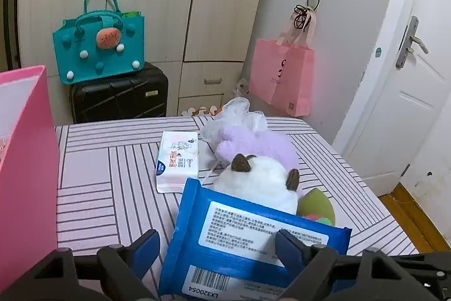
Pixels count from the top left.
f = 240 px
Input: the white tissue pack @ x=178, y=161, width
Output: ~42 millimeters
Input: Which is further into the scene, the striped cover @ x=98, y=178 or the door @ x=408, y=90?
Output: The door
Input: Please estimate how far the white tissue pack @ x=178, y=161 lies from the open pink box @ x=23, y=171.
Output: ~152 millimeters
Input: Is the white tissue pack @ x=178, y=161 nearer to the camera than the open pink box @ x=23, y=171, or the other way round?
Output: The open pink box
